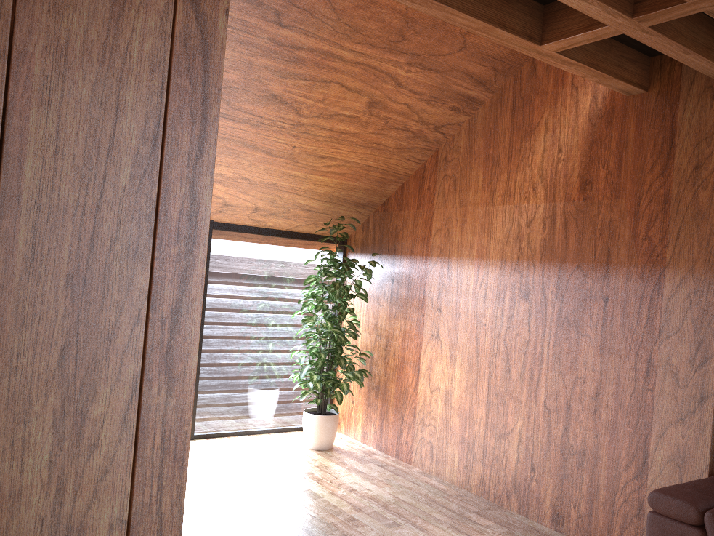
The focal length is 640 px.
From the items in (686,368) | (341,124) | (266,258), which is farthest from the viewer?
(266,258)

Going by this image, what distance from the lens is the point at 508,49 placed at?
3.70 m

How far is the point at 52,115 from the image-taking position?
124cm

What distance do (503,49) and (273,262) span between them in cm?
227

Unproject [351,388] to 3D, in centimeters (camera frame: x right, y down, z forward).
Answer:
(-5, 94, 505)

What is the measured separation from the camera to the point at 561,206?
3.55 metres

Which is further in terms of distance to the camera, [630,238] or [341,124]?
[341,124]

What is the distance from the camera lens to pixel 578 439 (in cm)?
334

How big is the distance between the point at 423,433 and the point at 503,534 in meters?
1.09

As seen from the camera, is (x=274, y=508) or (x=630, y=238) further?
(x=274, y=508)

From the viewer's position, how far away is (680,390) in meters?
2.93

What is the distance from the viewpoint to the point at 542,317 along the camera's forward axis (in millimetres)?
3595

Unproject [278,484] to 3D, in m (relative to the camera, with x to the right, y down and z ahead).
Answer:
(-0.46, 1.27, 3.79)

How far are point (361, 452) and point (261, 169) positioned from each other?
6.91 ft

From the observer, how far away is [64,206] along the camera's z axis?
126 centimetres

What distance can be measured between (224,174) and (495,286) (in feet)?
6.08

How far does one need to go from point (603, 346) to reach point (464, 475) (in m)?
1.29

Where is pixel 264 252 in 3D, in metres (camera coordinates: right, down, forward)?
(-0.70, -0.12, 4.87)

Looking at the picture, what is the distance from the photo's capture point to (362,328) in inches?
196

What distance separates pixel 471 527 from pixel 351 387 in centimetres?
185

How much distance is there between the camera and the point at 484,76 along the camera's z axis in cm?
385

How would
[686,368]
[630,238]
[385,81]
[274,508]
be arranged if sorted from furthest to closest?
1. [385,81]
2. [274,508]
3. [630,238]
4. [686,368]

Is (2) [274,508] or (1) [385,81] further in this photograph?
(1) [385,81]
